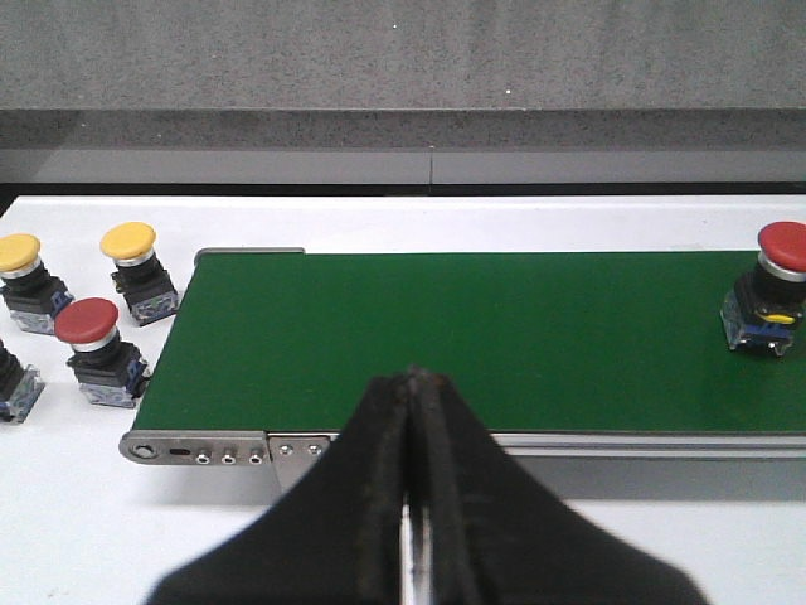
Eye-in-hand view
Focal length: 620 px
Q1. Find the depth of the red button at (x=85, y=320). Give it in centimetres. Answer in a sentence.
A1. The distance between the lens and the red button at (x=85, y=320) is 39.0 cm.

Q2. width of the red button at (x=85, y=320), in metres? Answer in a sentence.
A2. To fit around the red button at (x=85, y=320), the fingers should spread 0.037 m.

